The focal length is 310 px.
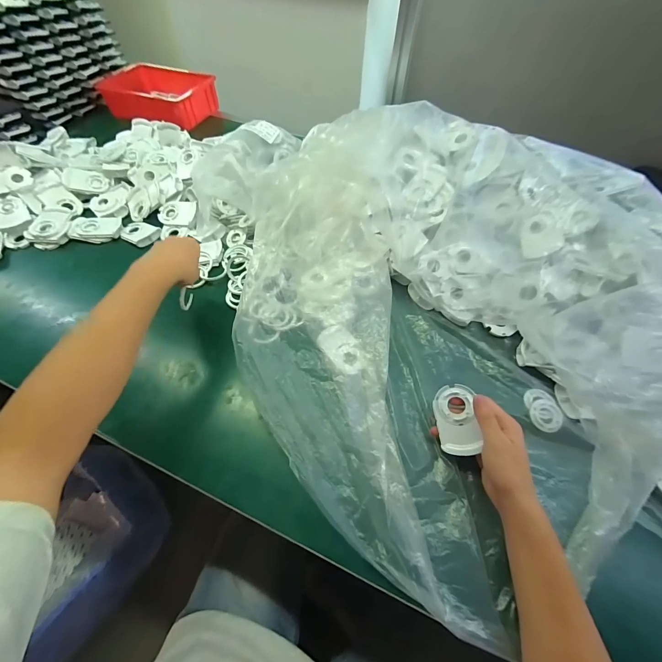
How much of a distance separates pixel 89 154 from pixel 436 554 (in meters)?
1.126

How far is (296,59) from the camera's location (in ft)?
3.944

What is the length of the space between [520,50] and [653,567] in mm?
2357

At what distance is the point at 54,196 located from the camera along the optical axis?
68.0cm

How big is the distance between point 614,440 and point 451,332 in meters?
0.240

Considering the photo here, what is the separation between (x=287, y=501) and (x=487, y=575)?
0.236 metres

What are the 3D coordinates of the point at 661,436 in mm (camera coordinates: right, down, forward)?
(399, 128, 377)

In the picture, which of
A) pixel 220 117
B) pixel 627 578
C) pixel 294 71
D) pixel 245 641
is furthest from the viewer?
pixel 294 71

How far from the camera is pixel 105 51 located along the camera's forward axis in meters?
1.010

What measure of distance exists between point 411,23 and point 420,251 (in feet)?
1.840

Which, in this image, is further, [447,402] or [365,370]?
[365,370]

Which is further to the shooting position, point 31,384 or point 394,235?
point 394,235

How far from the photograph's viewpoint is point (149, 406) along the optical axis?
1.477ft

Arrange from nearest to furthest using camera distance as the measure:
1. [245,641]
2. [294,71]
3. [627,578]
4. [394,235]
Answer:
[627,578], [245,641], [394,235], [294,71]

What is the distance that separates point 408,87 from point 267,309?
7.103ft

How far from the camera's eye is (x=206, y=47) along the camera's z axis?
1.313 metres

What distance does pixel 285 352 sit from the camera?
1.480 ft

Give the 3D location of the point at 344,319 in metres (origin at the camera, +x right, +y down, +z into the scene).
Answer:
(0.020, -0.017, 0.484)

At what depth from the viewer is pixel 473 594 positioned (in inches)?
12.57

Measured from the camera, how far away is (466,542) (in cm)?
34.3

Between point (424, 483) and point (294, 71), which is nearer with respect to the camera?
point (424, 483)

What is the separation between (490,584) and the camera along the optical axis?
13.16 inches

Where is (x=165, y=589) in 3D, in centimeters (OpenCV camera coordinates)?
(-52.2, 81.2, 98.1)
